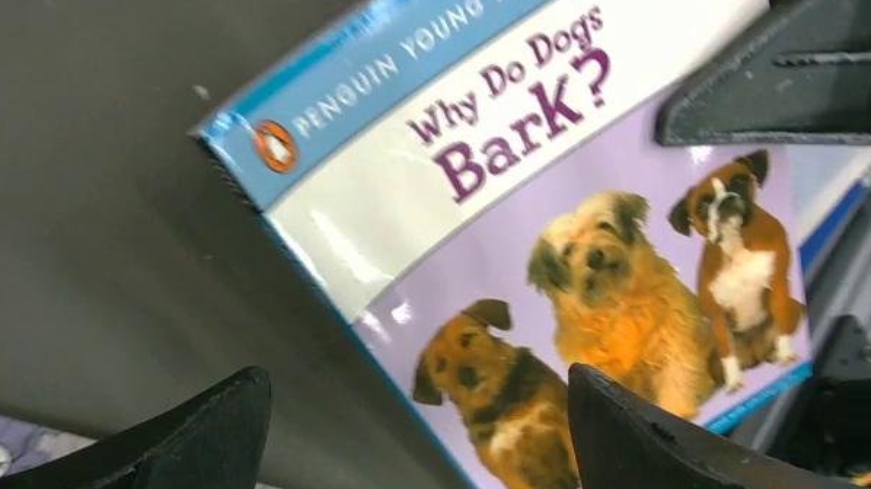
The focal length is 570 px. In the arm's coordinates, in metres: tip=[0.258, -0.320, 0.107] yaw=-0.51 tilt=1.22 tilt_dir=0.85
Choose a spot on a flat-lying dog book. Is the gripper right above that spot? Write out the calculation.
Flat-lying dog book: pixel (449, 159)
Where the gripper would land: (307, 412)
Error right in the picture ≈ 0.001 m
Error up in the picture ≈ 0.058 m
Picture right, in the arm's axes = (cos(yaw), sin(yaw)) = (cos(-0.51), sin(-0.51)) = (0.873, -0.488)
Picture up, in the arm's axes = (-sin(yaw), cos(yaw)) = (0.488, 0.873)
Move = error right × picture right + error up × picture up = 0.001 × (0.873, -0.488) + 0.058 × (0.488, 0.873) = (0.029, 0.050) m
New position = tip + move = (0.258, -0.320) + (0.029, 0.050) = (0.287, -0.270) m
Distance to move = √(0.029² + 0.050²) = 0.058 m
Lined up (within 0.02 m)? 0.058 ≥ 0.02, so no
